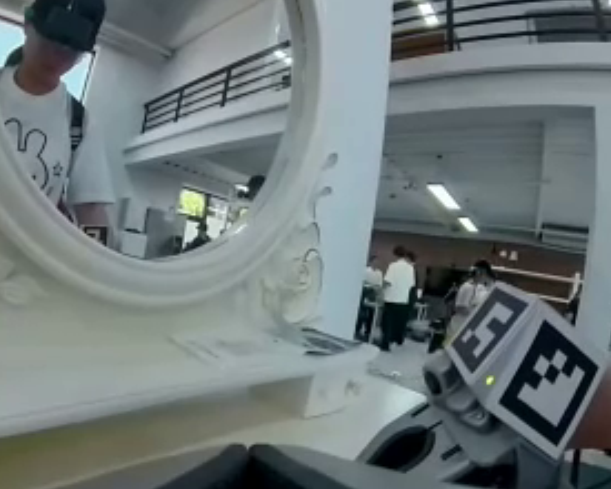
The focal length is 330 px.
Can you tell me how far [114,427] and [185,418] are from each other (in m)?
0.087

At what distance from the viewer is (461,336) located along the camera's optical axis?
216mm

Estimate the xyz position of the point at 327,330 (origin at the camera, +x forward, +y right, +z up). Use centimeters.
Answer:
(65.3, 4.6, -16.9)

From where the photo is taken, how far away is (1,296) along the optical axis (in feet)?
0.713

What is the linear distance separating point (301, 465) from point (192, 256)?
341 millimetres

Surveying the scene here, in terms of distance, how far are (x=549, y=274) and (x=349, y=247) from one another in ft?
21.466

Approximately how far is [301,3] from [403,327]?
17.760 feet

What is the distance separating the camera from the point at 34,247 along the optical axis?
0.759 ft

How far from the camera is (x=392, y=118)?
311.1 cm

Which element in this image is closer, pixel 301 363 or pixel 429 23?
pixel 301 363

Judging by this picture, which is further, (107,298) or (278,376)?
(278,376)

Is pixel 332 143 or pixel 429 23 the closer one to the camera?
pixel 332 143

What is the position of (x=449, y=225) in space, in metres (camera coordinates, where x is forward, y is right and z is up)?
(5.919, 2.591, 0.357)

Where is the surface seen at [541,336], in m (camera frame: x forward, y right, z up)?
(0.158, 0.125, -0.046)

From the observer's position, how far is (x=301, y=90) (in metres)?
0.552

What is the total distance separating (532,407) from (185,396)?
9.89 inches

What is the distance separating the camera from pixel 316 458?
0.306 feet

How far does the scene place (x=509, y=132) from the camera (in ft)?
9.711

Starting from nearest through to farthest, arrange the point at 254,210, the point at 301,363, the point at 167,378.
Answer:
the point at 167,378
the point at 301,363
the point at 254,210

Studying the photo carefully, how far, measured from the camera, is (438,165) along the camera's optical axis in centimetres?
422.3

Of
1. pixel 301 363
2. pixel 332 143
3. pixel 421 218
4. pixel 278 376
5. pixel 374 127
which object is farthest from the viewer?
pixel 421 218

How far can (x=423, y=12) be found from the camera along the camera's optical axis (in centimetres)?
305.1

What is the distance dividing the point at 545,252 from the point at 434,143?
12.476ft
